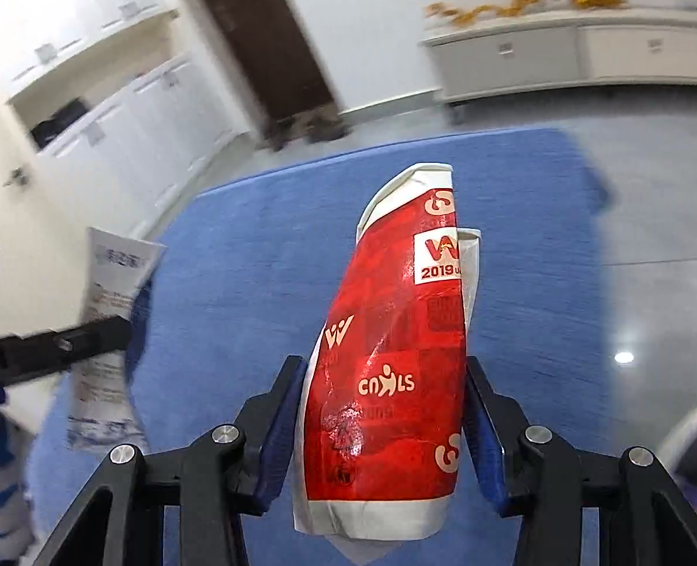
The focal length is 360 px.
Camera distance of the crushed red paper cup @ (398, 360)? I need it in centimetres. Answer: about 8.2 cm
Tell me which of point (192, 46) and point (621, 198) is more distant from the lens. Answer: point (192, 46)
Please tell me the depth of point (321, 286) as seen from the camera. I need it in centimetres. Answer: about 27.9 cm
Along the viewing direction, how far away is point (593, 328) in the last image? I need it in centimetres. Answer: about 16.1 cm
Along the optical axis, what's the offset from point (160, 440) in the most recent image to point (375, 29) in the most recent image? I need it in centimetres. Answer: about 116.1 cm
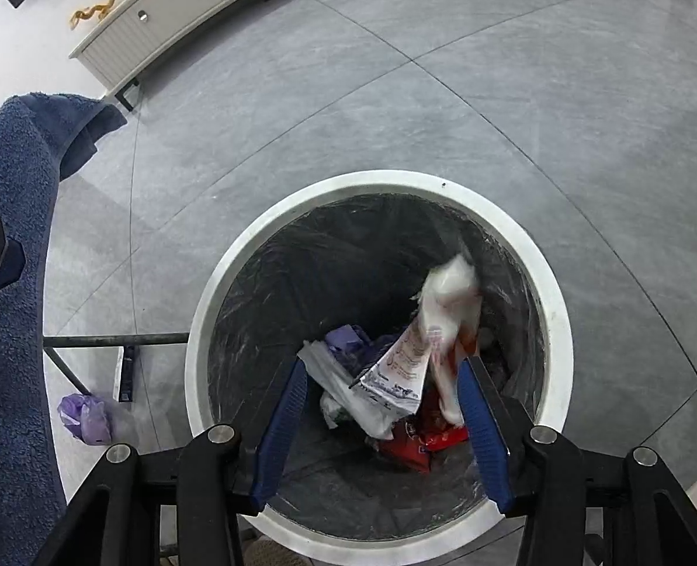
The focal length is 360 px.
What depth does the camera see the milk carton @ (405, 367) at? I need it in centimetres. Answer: about 27.5 cm
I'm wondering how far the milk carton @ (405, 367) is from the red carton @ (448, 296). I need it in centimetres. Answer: about 6.7 cm
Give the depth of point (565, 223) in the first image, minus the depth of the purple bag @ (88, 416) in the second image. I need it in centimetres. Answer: -31.6 cm
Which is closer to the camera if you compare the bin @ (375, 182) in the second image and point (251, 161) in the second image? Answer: the bin @ (375, 182) in the second image
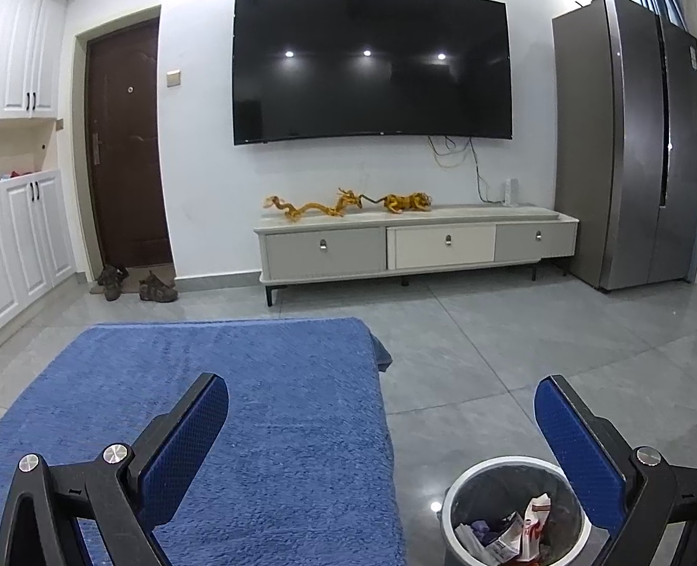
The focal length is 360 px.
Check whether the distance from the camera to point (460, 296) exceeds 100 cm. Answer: yes
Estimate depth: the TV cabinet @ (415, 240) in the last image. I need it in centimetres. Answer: about 175.9 cm
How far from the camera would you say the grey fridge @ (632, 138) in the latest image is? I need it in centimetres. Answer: about 131.4 cm
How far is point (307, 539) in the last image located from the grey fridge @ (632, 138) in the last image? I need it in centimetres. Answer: about 205.9 cm
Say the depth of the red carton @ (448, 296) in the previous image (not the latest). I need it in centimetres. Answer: about 25.1 cm
